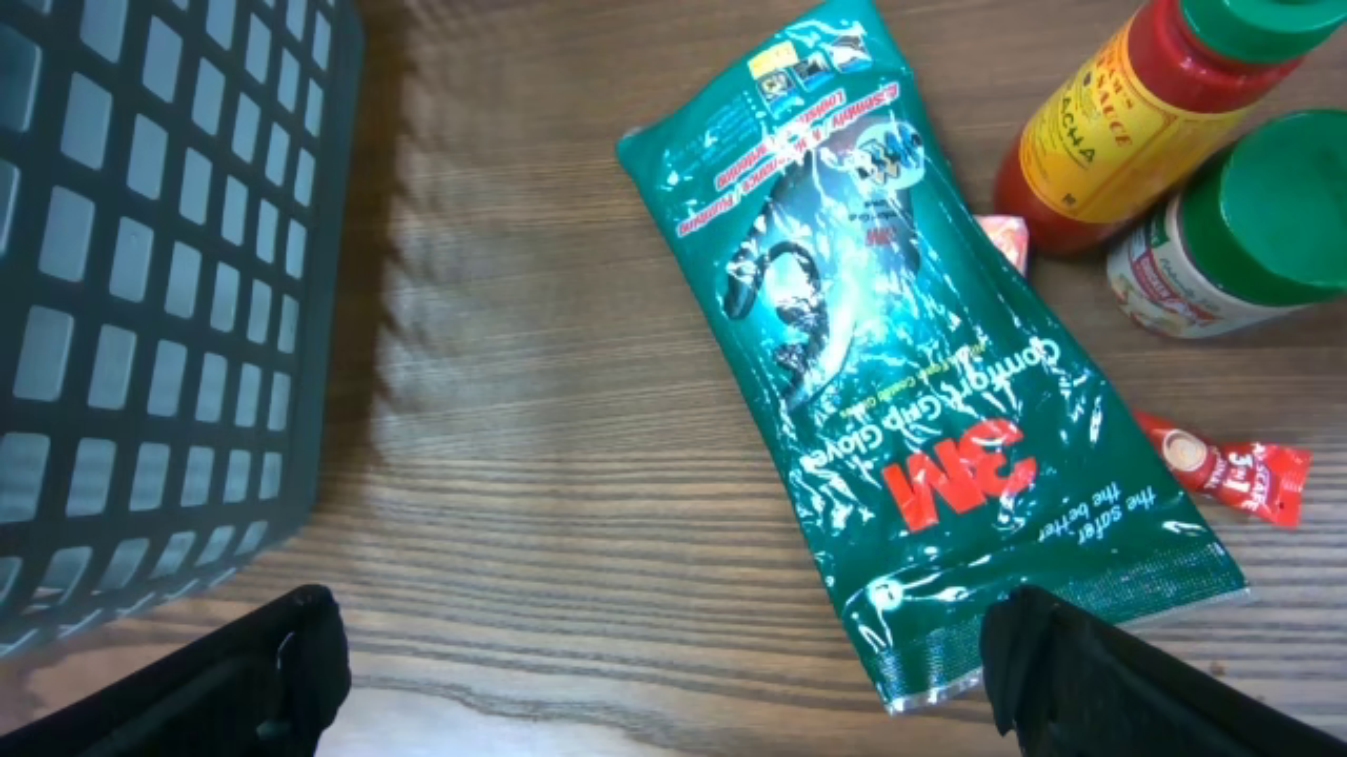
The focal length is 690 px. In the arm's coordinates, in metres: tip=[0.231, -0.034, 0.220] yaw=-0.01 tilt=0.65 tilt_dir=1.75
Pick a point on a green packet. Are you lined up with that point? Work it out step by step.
Green packet: pixel (975, 476)
Going straight down, the gripper lands at: (741, 538)
Offset right in the picture ≈ 0.096 m
Offset up in the picture ≈ 0.028 m
Picture right, in the arm's axes = (cos(yaw), sin(yaw)) = (cos(-0.01), sin(-0.01)) = (1.000, -0.010)
Picture up, in the arm's axes = (-sin(yaw), cos(yaw)) = (0.010, 1.000)
Move = offset right × picture right + offset up × picture up = 0.096 × (1.000, -0.010) + 0.028 × (0.010, 1.000) = (0.096, 0.027) m
Target = tip + move = (0.231, -0.034) + (0.096, 0.027) = (0.327, -0.007) m
Length of the move = √(0.096² + 0.027²) = 0.100 m
Lined up (within 0.02 m)? 0.100 ≥ 0.02, so no
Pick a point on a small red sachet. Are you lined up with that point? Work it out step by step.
Small red sachet: pixel (1247, 474)
Going straight down, the gripper lands at: (741, 538)
Offset right in the picture ≈ 0.213 m
Offset up in the picture ≈ 0.030 m
Picture right, in the arm's axes = (cos(yaw), sin(yaw)) = (cos(-0.01), sin(-0.01)) = (1.000, -0.010)
Picture up, in the arm's axes = (-sin(yaw), cos(yaw)) = (0.010, 1.000)
Move = offset right × picture right + offset up × picture up = 0.213 × (1.000, -0.010) + 0.030 × (0.010, 1.000) = (0.213, 0.028) m
Target = tip + move = (0.231, -0.034) + (0.213, 0.028) = (0.444, -0.006) m
Length of the move = √(0.213² + 0.028²) = 0.215 m
Lined up (within 0.02 m)? 0.215 ≥ 0.02, so no
